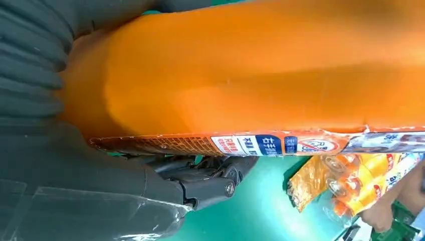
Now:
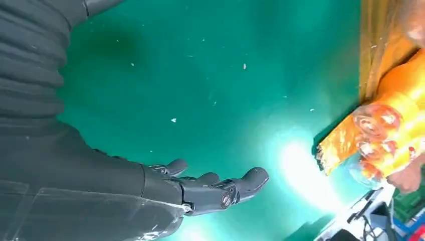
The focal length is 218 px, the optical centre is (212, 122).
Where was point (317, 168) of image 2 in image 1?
[290, 204]
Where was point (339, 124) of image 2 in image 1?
[307, 161]
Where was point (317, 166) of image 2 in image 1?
[290, 203]
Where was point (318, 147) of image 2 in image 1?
[288, 183]
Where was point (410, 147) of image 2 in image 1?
[375, 185]
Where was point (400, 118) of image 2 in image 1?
[359, 157]
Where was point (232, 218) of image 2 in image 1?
out of view
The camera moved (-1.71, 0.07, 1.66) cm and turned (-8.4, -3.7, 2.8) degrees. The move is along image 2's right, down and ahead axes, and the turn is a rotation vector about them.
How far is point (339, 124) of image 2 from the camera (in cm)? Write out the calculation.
Same point in image 1: (307, 161)
Lens distortion: small
Corrected for the turn = (307, 161) rotated by (8.4, 3.7, -2.8) degrees = (324, 124)
Disparity in x = 324 - 339 = -15 px
Pixels from centre = 324 - 212 = 112 px
Depth = (focal length * move right - pixels from centre * move ahead) / disparity = (218 * (-1.71) - 112 * 1.66) / (-15) = (-372.78 - 185.92) / (-15) = -558.7 / (-15) = 37.2 cm
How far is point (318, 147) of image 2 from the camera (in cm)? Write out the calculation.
Same point in image 1: (288, 183)
Lens distortion: small
Corrected for the turn = (288, 183) rotated by (8.4, 3.7, -2.8) degrees = (304, 147)
Disparity in x = 304 - 318 = -14 px
Pixels from centre = 304 - 212 = 92 px
Depth = (focal length * move right - pixels from centre * move ahead) / disparity = (218 * (-1.71) - 92 * 1.66) / (-14) = (-372.78 - 152.72) / (-14) = -525.5 / (-14) = 37.5 cm
